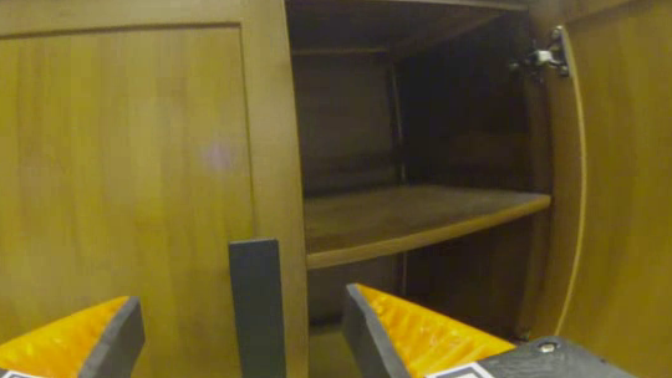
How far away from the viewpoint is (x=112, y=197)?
20.0cm

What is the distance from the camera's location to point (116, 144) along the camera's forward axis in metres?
0.196

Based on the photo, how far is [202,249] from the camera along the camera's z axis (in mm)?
223

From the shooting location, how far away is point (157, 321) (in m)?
0.221

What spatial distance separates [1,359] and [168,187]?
0.485 feet

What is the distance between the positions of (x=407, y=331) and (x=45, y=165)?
0.206m

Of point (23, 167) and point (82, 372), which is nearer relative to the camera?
point (82, 372)

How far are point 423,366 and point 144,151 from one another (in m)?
0.184

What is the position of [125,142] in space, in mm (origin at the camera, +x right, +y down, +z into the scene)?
(-116, -26, 198)

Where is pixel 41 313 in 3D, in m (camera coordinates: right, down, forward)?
(-0.173, 0.106, 0.194)

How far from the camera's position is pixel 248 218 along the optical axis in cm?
23.0

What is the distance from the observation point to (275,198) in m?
0.233

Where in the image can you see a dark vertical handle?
(256, 317)

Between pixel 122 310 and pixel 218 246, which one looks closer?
pixel 122 310

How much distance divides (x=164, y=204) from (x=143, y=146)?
4.0cm

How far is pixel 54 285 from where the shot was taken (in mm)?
195

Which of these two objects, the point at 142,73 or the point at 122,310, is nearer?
the point at 122,310

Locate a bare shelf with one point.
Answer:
(417, 218)

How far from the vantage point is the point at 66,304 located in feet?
0.654
